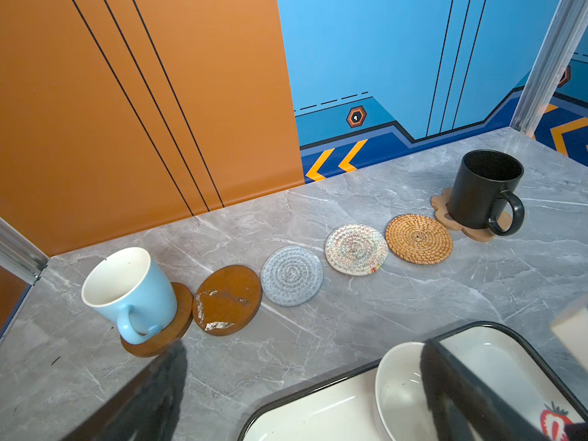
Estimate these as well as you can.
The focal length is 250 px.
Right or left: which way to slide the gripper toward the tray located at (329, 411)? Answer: right
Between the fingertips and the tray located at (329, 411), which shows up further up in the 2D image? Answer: the fingertips
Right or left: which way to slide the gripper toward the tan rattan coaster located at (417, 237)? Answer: right
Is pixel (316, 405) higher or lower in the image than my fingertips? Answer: lower
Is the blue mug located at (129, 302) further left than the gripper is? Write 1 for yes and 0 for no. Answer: 1
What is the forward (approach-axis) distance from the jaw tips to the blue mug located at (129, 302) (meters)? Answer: 0.168 m
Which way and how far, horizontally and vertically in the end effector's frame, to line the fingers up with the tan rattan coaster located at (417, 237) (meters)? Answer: 0.201 m to the right and 0.149 m down
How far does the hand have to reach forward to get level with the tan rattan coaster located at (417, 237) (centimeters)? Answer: 31.1 cm
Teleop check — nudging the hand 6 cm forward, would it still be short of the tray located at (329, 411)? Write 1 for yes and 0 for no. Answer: 1
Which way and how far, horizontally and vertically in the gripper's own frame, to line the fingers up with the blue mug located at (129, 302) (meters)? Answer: 0.208 m to the left and 0.141 m down
